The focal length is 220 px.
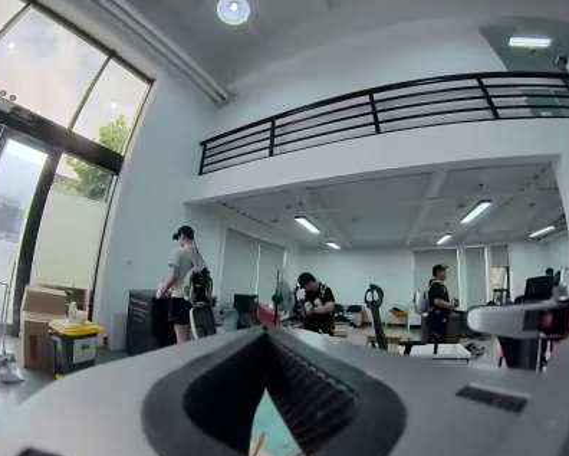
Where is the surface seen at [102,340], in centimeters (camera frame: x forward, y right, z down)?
(210.4, -234.6, 152.5)

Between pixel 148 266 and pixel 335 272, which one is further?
pixel 335 272

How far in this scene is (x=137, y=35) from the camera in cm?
230.8

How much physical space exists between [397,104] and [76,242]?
4.635 metres

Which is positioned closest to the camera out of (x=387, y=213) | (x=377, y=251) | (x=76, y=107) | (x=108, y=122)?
(x=76, y=107)

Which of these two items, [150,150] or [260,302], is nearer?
[150,150]

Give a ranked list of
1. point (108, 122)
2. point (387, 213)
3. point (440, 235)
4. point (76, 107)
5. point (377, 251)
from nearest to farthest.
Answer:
point (76, 107) → point (108, 122) → point (387, 213) → point (440, 235) → point (377, 251)

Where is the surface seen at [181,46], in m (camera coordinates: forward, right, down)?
(3.063, -1.866, -3.455)

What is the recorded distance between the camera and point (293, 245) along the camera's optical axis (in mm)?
7012

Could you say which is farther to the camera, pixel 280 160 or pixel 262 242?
pixel 262 242

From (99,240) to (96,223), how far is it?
0.248 m

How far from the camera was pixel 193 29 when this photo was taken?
3112 mm

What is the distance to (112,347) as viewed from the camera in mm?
2111

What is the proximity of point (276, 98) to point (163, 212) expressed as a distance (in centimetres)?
274.3

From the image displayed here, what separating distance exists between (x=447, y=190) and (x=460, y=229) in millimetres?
2535

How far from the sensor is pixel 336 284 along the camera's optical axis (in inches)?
261.80

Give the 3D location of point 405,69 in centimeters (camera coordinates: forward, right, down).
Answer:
(250.2, 179.5, -222.5)

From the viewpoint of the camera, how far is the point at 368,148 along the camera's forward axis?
238.6cm

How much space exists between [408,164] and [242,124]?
111.54 inches

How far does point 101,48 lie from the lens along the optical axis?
2.112 m

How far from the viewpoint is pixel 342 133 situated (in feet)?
9.182

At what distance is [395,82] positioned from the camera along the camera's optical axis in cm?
254.5

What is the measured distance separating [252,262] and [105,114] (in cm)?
444.1
